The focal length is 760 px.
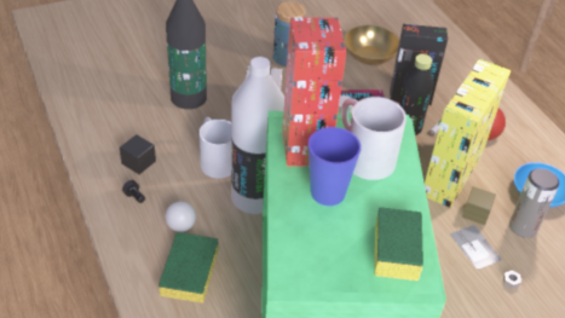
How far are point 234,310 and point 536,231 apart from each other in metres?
0.563

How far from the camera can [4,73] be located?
256.7 cm

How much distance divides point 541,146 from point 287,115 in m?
0.695

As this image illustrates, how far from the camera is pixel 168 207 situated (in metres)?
1.332

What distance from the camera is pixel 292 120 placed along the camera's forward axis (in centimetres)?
105.6

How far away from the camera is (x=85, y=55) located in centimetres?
168.2

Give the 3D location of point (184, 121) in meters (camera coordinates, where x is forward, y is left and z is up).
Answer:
(1.549, 0.198, 0.076)

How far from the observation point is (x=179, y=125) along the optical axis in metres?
1.540

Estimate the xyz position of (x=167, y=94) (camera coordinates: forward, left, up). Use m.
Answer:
(1.603, 0.240, 0.134)

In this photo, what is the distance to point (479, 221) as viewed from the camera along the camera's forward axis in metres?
1.392

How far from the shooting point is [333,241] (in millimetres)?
1027

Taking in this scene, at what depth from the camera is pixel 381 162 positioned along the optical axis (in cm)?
108.7

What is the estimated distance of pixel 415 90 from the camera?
146.8 centimetres

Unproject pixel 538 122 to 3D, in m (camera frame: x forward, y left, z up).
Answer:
(1.604, -0.541, 0.077)
